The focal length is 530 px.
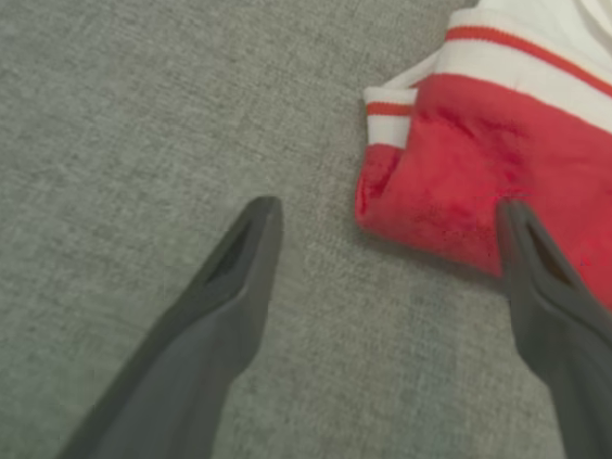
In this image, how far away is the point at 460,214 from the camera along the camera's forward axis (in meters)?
0.10

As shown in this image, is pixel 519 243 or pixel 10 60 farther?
pixel 10 60

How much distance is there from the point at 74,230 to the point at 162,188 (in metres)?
0.02

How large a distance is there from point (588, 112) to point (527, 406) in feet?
0.21

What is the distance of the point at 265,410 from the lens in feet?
0.33

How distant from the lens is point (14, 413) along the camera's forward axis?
0.296ft

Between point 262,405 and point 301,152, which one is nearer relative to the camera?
point 262,405

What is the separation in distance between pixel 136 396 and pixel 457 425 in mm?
65

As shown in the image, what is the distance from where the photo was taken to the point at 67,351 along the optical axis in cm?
9.5

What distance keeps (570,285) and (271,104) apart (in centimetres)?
7.7

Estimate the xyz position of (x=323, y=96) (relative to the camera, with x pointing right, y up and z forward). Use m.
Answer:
(0.004, 0.033, 0.129)

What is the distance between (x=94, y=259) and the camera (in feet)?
0.33

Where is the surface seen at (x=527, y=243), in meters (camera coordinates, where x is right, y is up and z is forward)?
(0.038, -0.002, 0.086)

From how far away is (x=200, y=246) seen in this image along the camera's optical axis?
0.350ft

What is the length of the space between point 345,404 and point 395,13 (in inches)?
4.26

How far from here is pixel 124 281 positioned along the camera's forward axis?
0.10 m

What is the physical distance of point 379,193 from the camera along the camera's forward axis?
0.11m

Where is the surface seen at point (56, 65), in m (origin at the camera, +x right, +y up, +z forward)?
(-0.052, 0.035, 0.114)

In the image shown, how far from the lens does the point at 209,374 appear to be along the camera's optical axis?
0.08 metres

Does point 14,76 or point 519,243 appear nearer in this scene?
point 519,243

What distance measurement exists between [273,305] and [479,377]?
0.05 metres
